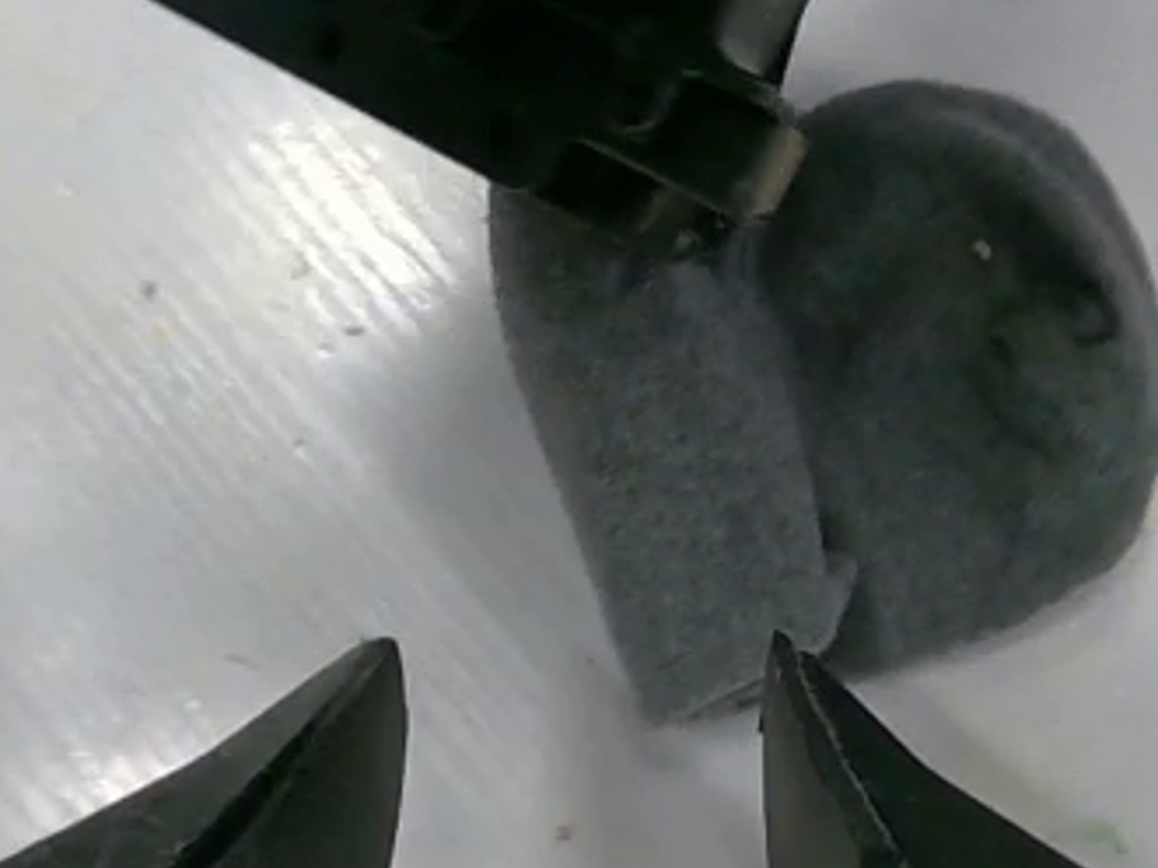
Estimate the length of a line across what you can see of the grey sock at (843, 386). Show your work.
Actual span: about 9.2 cm
Edges: (554, 473), (1154, 294)
Apparent span = sqrt((1154 - 554)^2 + (473 - 294)^2) = 626 px
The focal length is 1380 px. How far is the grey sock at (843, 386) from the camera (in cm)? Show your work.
Distance = focal length * actual span / apparent span = 1380 * 9.2 / 626 = 20.3 cm
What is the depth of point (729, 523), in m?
0.192
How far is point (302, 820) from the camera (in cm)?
10.5
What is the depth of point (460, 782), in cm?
20.4
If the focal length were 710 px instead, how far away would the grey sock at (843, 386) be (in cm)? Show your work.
Distance = focal length * actual span / apparent span = 710 * 9.2 / 626 = 10.4 cm
